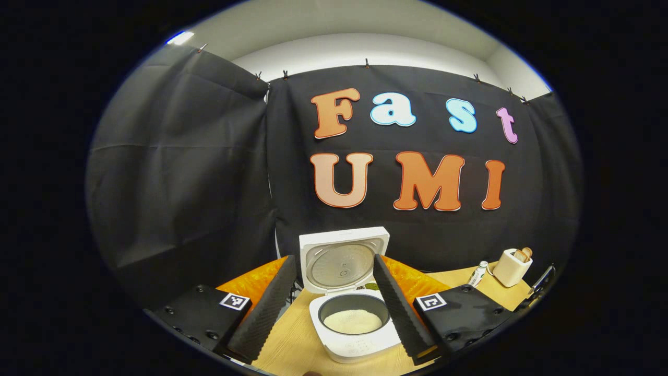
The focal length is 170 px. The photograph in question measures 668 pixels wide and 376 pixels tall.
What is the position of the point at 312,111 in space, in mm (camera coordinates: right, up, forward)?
(-129, 488, 839)

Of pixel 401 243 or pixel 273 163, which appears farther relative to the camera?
pixel 273 163

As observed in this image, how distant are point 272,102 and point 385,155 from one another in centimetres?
80.2

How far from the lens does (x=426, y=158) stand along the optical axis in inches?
27.63

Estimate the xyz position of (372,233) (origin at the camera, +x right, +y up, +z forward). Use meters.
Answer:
(0.082, -0.114, 0.352)

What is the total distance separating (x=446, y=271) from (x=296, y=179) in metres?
1.06

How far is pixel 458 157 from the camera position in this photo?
65.4 centimetres

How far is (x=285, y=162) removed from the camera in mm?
901

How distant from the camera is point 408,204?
73.4 cm

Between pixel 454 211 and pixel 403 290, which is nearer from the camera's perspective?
pixel 403 290

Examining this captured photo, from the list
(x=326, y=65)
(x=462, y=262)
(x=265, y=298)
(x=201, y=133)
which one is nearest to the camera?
(x=265, y=298)

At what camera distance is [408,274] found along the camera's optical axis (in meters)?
0.10

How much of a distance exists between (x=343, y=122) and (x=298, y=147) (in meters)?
0.29

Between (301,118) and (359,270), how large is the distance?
88.1 centimetres

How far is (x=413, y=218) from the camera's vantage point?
73.3cm

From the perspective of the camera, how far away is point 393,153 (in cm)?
74.2

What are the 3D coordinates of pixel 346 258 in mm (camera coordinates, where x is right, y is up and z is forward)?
(26, -183, 352)

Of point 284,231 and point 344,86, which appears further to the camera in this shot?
point 284,231

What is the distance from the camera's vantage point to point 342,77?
0.79 metres

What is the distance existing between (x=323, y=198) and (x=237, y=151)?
0.52 meters

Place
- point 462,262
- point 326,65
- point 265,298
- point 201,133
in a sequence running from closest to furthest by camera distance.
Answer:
point 265,298 → point 201,133 → point 462,262 → point 326,65

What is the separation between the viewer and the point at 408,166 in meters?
0.72

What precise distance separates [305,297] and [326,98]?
44.43 inches
